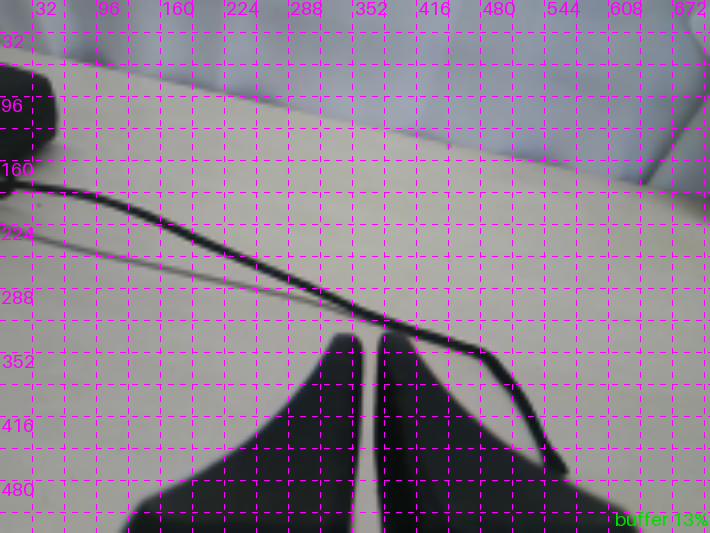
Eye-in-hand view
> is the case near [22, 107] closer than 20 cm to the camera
Nope
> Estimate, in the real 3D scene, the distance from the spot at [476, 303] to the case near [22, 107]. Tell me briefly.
~40.1 cm
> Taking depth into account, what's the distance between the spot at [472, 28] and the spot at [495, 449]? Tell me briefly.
About 62.1 cm apart.
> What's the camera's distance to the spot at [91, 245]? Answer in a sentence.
It's roughly 41.2 cm from the lens.
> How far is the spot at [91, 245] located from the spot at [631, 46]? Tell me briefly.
About 59.3 cm, straight-line.
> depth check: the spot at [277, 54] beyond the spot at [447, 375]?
Yep
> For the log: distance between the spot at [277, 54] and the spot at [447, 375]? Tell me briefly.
roughly 45.1 cm
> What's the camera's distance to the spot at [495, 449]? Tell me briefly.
Approximately 7.2 cm.
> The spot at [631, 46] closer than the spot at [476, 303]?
Nope
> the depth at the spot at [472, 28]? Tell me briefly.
Roughly 61.9 cm from the viewpoint.
